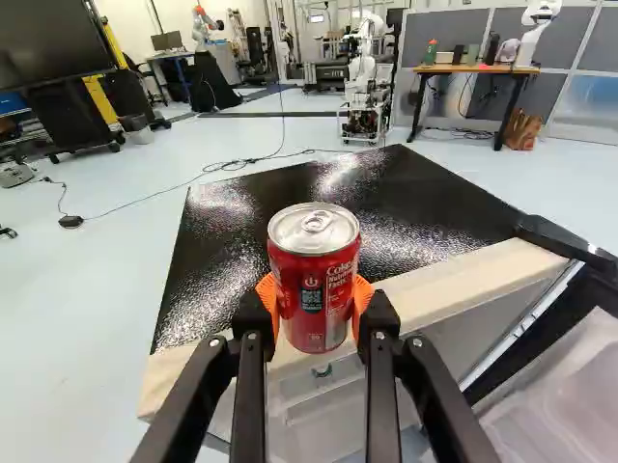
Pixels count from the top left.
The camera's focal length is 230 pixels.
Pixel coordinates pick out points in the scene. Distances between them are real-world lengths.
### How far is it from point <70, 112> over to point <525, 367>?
4.60 m

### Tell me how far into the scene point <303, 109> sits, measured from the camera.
4.32 m

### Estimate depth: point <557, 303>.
0.27 m

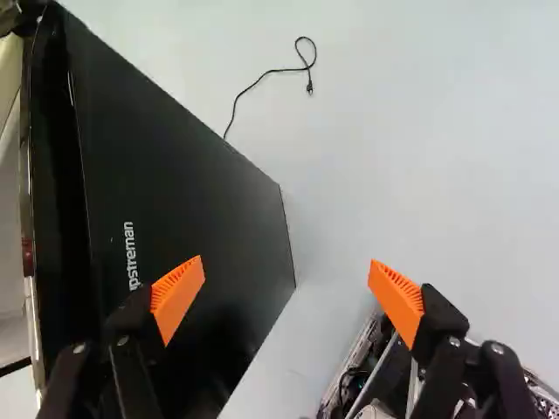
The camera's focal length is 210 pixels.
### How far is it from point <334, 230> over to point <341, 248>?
0.08 m

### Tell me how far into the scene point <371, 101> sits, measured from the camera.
0.91 m

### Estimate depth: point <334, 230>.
0.89 m

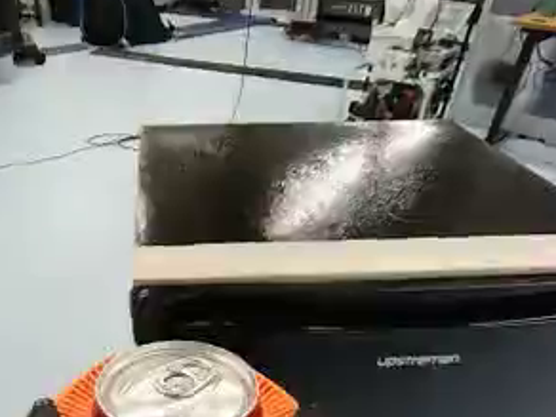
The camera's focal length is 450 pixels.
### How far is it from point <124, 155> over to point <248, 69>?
2.45 m

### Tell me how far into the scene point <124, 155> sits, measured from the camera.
2.70 m

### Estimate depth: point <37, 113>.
3.22 m

